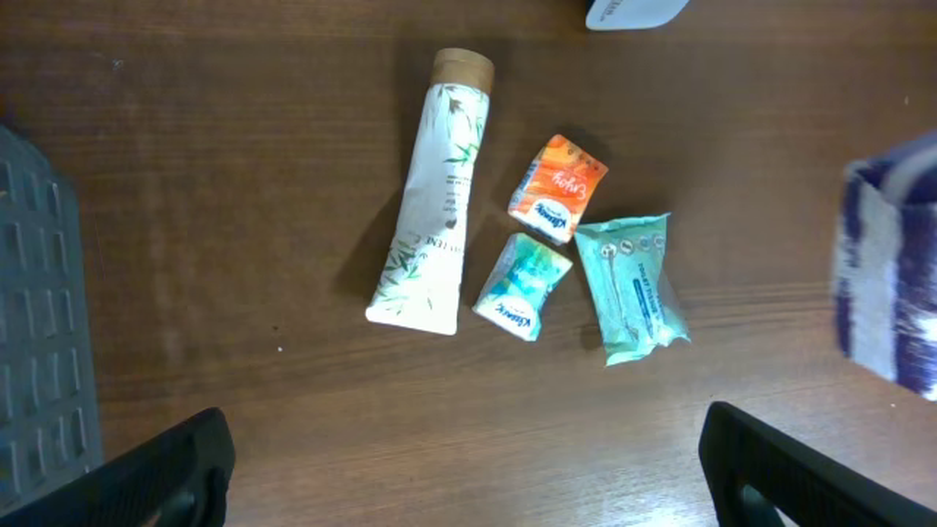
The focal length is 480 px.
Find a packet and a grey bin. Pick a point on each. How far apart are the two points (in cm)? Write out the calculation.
Packet: at (622, 243), depth ~ 38.8 cm
Grey bin: at (50, 431), depth ~ 26.3 cm
Gap across the image ~ 37.5 cm
Depth gap = 38.8 - 26.3 = 12.5 cm
Distance = sqrt(gap across the image**2 + depth gap**2) = sqrt(37.5**2 + 12.5**2) = 39.5 cm
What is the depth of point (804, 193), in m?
0.469
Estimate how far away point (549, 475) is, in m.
0.400
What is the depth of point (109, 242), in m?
0.338
